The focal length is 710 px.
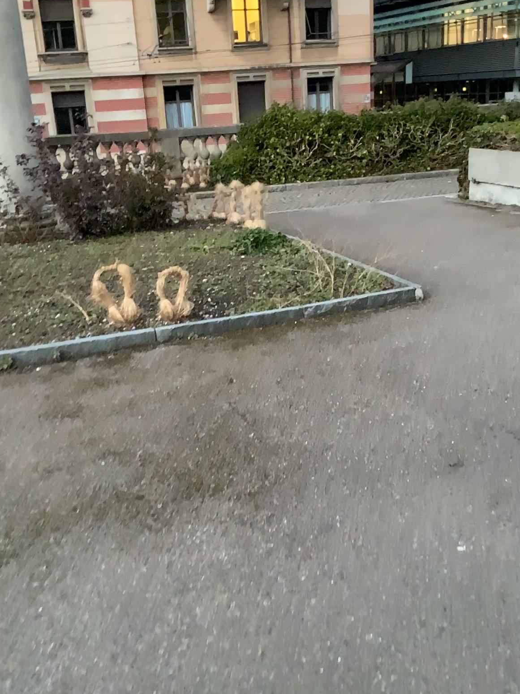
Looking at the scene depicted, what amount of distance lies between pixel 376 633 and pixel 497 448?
112 centimetres

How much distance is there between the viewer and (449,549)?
2.30 m

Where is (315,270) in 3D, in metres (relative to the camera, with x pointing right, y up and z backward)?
(0.37, 0.51, -4.70)

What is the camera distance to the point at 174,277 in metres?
4.56

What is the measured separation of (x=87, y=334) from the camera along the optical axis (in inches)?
171

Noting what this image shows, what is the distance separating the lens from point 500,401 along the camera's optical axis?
323cm

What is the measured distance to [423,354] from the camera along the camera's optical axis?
381cm

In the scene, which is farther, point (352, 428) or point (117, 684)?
point (352, 428)

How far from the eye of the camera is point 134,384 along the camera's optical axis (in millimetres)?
3725

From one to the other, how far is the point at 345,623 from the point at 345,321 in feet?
8.40

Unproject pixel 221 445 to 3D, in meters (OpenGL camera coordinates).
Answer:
(-0.16, -0.42, -3.06)

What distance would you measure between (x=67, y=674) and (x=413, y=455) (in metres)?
1.50

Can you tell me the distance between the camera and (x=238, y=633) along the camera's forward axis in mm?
2029

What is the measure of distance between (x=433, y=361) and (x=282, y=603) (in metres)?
1.92

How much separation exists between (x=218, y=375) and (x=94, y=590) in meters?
1.67

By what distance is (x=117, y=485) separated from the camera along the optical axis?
280 cm

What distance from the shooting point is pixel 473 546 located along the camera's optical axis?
2.31 metres

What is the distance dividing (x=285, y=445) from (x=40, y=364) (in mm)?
1746

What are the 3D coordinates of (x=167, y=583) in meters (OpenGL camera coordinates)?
(-0.28, -0.73, -2.25)
